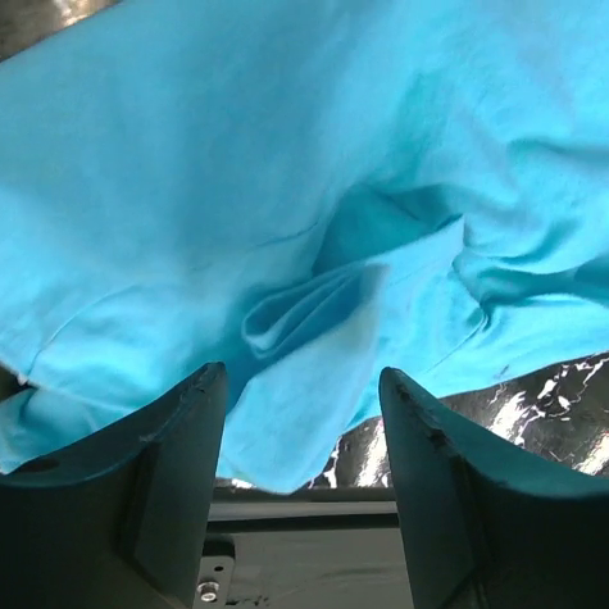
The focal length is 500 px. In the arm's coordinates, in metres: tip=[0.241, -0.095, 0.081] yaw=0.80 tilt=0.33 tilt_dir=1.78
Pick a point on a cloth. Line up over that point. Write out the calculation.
Cloth: at (309, 195)
Spot straight below the gripper: (293, 339)
Gap right in the picture ≈ 0.008 m
Gap up in the picture ≈ 0.043 m
Picture right, in the arm's axes = (cos(yaw), sin(yaw)) = (cos(0.80), sin(0.80)) = (0.697, 0.717)
Picture up, in the arm's axes = (-sin(yaw), cos(yaw)) = (-0.717, 0.697)
Move = gap right × picture right + gap up × picture up = 0.008 × (0.697, 0.717) + 0.043 × (-0.717, 0.697) = (-0.025, 0.036) m
Target = tip + move = (0.241, -0.095) + (-0.025, 0.036) = (0.216, -0.059) m
Distance to move = √((-0.025)² + 0.036²) = 0.044 m
Lined up before the move (within 0.02 m)? 0.044 ≥ 0.02, so no
